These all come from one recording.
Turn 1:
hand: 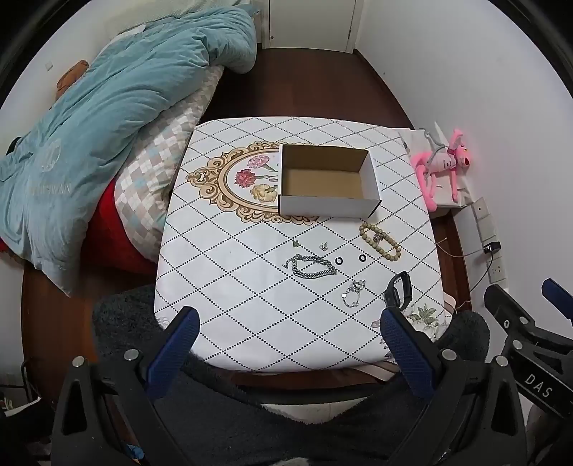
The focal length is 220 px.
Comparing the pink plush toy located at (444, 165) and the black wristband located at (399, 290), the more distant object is the pink plush toy.
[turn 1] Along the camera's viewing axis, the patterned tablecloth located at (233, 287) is 14.2 inches out.
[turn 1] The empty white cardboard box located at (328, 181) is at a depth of 17.2 inches.
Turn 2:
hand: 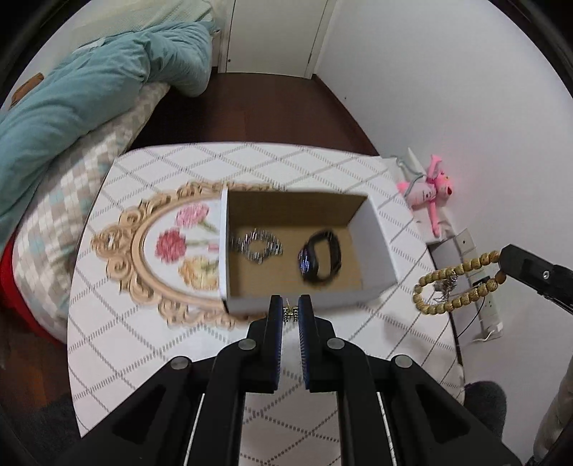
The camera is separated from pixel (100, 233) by 9.0 inches.
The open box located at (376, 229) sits 9.7 inches from the camera.
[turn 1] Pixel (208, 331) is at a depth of 13.0 inches.
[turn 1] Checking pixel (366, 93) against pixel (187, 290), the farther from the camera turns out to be pixel (366, 93).
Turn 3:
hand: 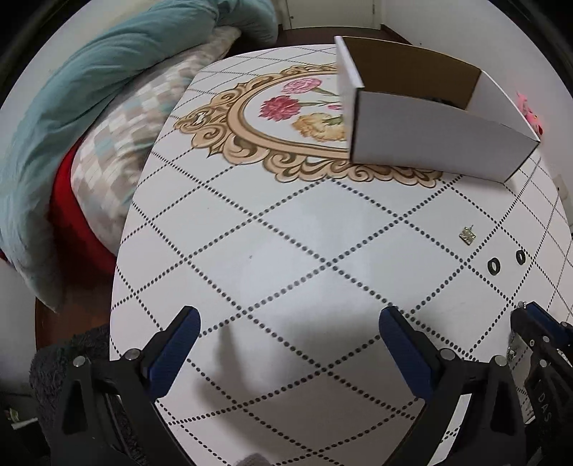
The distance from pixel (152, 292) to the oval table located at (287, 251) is 4.5 inches.
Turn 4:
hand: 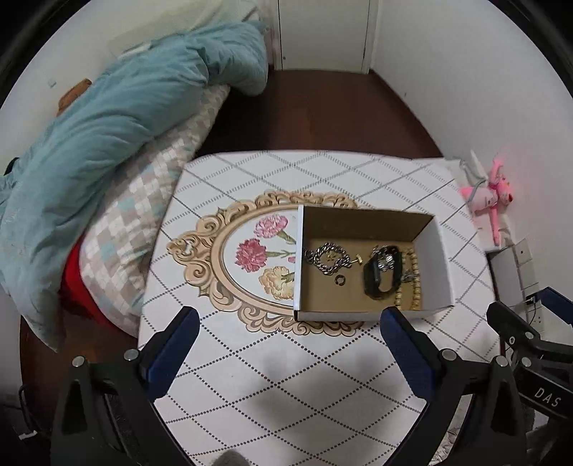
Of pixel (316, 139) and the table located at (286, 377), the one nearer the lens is the table located at (286, 377).
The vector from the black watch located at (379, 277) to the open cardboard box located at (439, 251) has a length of 3.3 inches.
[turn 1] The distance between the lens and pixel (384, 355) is 12.8 inches.
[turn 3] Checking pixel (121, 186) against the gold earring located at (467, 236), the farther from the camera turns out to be pixel (121, 186).
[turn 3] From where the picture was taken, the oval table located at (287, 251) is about 5.8 inches away.
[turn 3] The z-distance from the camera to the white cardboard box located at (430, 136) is 4.7 inches.
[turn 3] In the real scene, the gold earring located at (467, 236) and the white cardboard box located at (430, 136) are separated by 3.2 inches, point to point.
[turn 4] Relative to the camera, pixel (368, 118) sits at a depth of 46.9 inches.
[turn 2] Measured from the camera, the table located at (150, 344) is 7.4 inches away.
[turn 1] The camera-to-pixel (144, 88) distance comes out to 13.7 inches.
